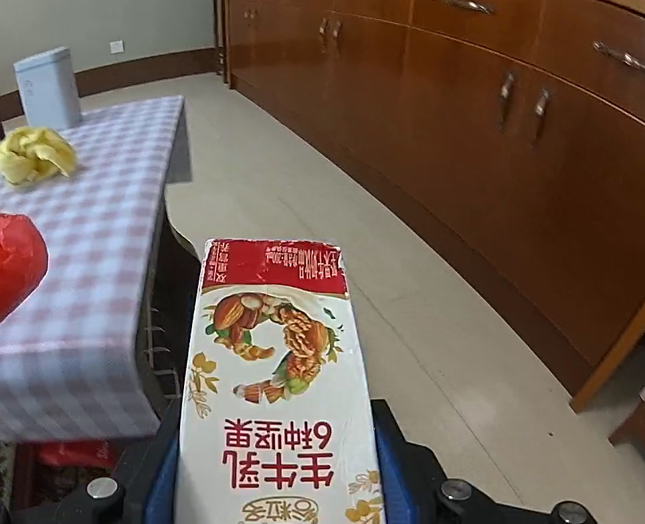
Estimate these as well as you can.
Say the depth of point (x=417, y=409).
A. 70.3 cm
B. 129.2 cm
A.
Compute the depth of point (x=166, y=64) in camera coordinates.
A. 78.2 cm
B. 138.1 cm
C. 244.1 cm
C.
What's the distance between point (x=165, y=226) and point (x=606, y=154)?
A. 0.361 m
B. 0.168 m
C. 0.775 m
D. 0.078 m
C.
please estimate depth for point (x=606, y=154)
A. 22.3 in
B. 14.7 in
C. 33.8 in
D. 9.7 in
A.
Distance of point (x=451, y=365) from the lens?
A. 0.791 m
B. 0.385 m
A.
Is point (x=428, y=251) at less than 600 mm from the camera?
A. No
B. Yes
A.
